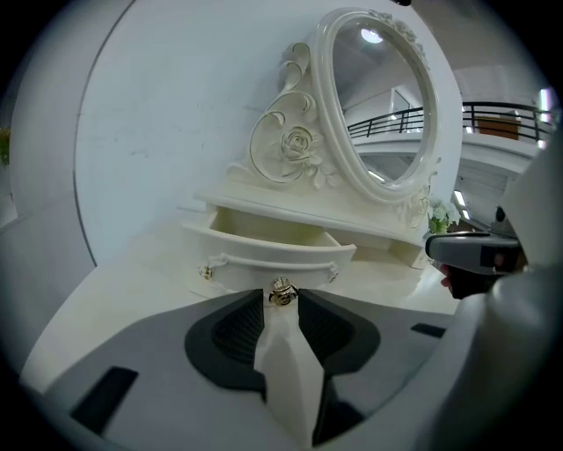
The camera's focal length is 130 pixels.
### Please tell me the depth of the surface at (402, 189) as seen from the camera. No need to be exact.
About 32 cm

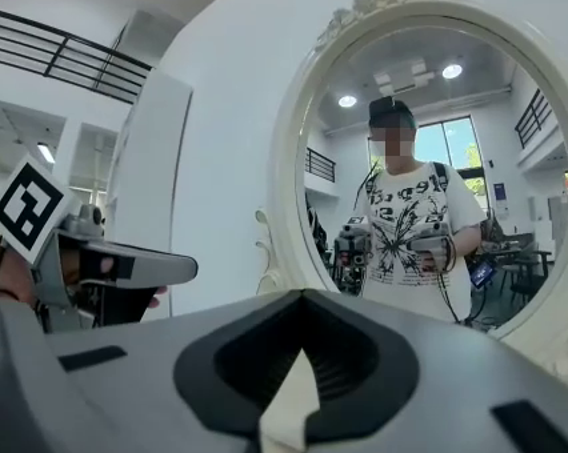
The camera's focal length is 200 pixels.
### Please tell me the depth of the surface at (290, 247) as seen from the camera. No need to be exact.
About 36 cm

